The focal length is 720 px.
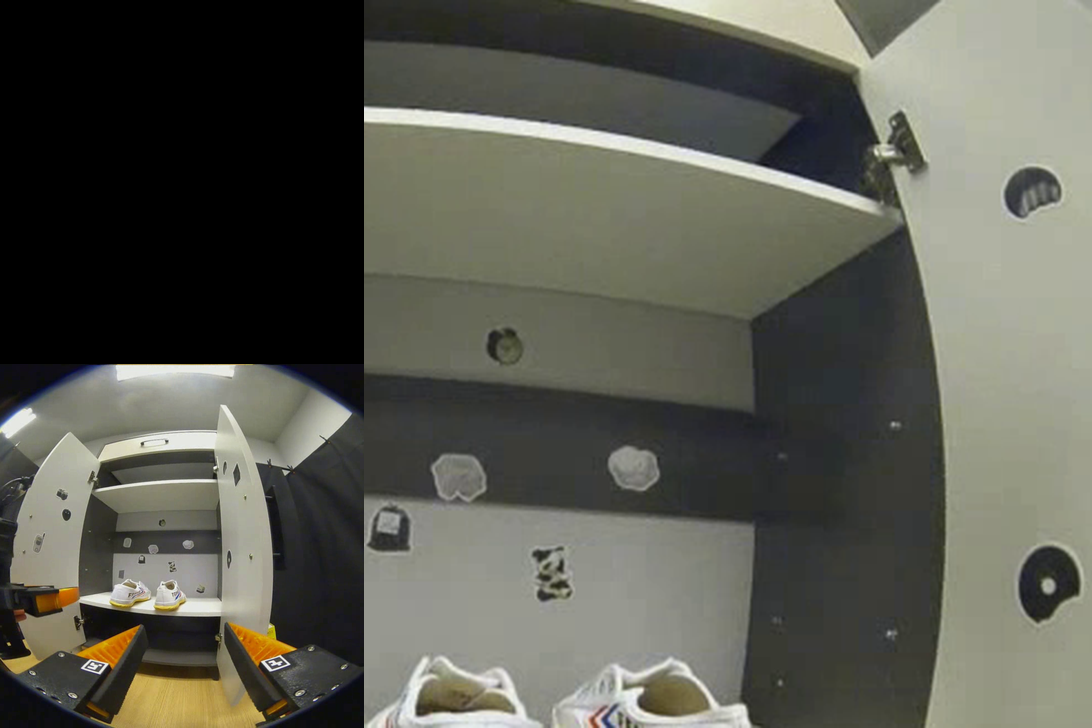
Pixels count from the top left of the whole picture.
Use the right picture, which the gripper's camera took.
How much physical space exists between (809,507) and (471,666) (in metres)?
0.34

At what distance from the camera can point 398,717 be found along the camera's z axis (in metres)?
0.28

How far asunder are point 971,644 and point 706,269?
40.9 cm

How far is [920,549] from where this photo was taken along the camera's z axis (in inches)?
18.44

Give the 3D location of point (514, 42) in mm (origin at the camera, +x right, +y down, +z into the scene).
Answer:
(-140, -321, 546)

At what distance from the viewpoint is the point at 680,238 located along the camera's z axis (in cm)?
59.1

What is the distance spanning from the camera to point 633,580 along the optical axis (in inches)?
24.98

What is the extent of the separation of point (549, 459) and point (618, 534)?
3.98 inches

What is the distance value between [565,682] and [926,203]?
1.808ft

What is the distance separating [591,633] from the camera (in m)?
0.60

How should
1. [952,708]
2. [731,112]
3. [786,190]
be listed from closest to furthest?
[952,708], [786,190], [731,112]

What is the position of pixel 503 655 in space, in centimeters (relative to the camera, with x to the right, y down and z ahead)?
(-19.0, 29.5, 55.8)

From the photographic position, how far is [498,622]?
22.24 inches

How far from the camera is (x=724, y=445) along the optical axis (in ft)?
2.35

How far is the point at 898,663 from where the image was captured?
45.6 cm

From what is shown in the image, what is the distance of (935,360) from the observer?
0.49 meters

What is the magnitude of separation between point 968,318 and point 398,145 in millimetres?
387

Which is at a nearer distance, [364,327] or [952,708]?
[952,708]

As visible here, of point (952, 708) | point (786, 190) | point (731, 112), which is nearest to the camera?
point (952, 708)

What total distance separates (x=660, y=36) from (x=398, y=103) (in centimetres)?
26.0

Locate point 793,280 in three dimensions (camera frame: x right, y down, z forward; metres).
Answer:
(0.065, -0.088, 0.667)

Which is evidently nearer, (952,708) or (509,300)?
(952,708)
